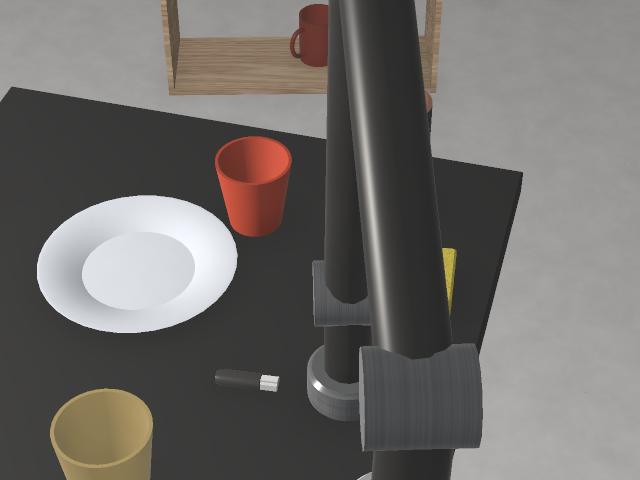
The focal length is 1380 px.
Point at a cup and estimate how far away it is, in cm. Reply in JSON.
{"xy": [254, 200], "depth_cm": 130.7}
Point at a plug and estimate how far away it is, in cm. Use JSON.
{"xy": [246, 380], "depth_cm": 119.5}
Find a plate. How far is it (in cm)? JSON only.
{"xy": [136, 264], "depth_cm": 131.4}
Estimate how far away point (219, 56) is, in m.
2.98
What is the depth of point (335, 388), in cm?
115.7
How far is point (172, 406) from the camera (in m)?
1.19
